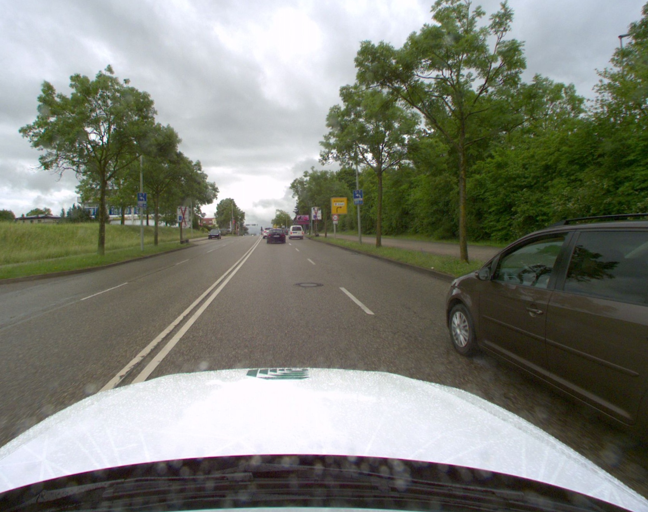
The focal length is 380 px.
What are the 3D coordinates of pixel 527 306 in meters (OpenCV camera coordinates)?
(1.75, 0.43, 3.66)

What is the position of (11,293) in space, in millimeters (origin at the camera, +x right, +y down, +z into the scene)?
(-8981, 1085, 9771)

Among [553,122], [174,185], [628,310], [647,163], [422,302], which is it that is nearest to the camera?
[628,310]

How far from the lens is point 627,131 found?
48.8 feet

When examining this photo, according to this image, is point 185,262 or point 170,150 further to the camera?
point 170,150

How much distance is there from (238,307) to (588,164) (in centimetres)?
1751

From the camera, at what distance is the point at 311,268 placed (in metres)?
13.8

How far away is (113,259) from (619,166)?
2310cm

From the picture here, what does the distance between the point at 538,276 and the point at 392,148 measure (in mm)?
17439

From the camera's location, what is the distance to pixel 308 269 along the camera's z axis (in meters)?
13.3

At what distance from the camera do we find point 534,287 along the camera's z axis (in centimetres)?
364

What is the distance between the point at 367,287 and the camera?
962 centimetres

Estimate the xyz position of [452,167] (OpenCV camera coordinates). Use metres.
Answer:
(9.30, -6.62, 29.24)

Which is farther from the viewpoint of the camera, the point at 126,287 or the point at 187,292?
the point at 126,287

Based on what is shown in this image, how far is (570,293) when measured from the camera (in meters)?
3.25

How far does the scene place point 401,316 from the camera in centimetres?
674

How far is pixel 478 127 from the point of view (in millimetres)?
14219

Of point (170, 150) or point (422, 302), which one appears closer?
point (422, 302)

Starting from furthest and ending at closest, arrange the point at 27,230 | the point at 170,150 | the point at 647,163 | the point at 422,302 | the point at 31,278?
1. the point at 27,230
2. the point at 170,150
3. the point at 647,163
4. the point at 31,278
5. the point at 422,302

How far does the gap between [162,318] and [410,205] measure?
3424 centimetres

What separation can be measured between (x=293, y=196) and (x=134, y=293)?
42.2m

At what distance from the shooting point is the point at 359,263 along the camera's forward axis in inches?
618

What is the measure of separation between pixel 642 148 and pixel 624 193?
165 centimetres
